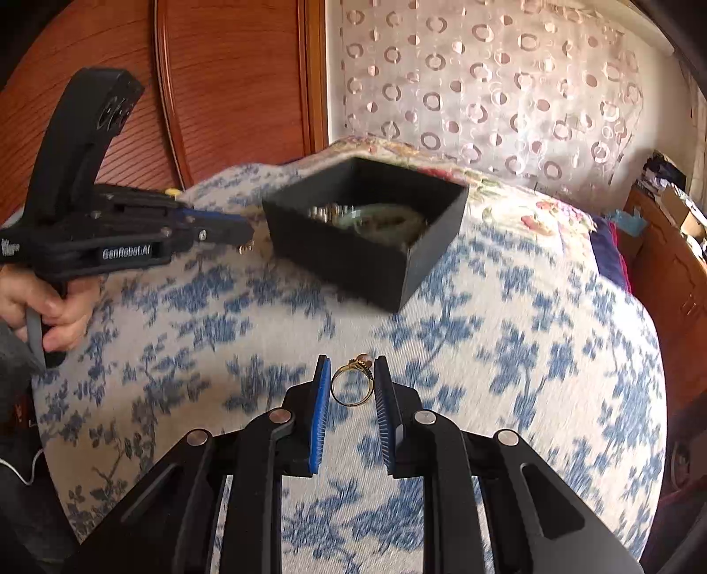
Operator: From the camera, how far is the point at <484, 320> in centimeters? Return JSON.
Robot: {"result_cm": 18.1}
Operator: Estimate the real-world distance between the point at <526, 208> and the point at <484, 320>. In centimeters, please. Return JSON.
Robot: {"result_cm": 102.0}
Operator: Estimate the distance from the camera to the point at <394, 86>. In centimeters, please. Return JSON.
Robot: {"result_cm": 155.6}
